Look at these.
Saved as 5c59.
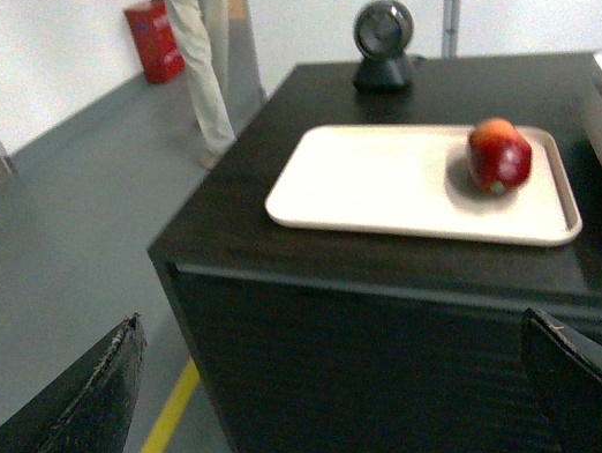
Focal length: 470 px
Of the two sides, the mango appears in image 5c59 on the right.
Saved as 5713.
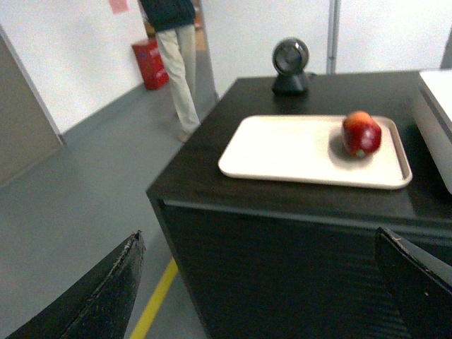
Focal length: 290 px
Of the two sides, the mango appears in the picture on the right.
